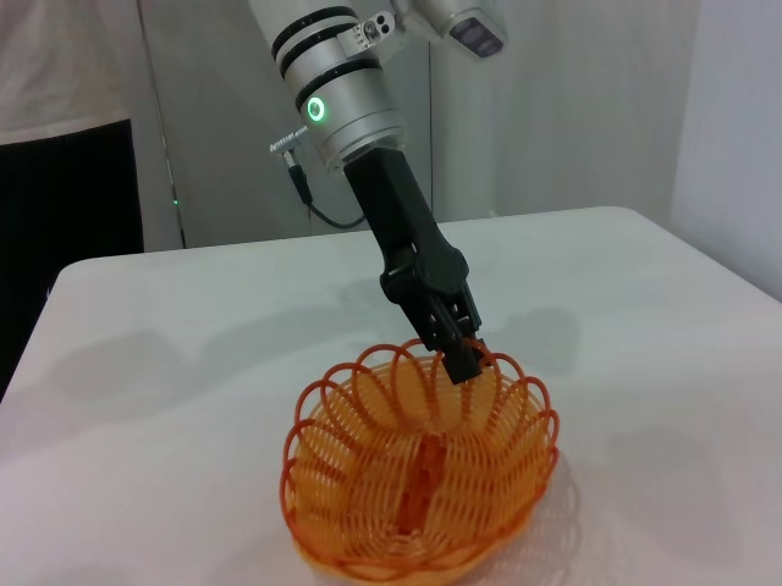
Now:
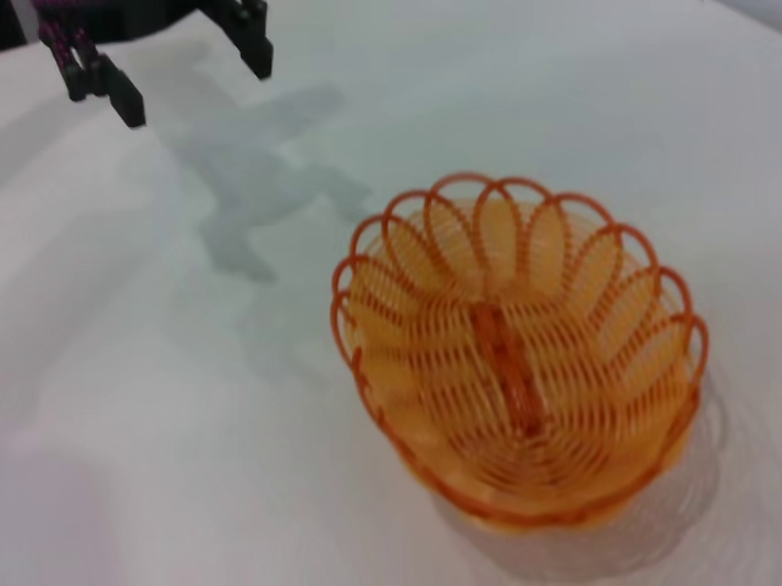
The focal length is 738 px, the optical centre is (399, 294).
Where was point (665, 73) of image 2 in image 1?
[751, 391]
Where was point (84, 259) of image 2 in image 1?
[134, 483]
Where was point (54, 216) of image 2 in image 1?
[118, 430]
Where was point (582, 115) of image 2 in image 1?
[662, 419]
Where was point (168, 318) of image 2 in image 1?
[200, 568]
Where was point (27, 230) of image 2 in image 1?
[88, 440]
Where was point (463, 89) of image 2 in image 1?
[541, 369]
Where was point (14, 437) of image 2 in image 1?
out of view
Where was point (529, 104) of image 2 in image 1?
[608, 397]
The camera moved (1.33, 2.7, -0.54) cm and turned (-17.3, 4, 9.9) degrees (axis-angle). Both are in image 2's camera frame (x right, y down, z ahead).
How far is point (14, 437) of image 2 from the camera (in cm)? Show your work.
Match in image 1: out of view, so can't triangulate
Estimated depth ≈ 35.6 cm
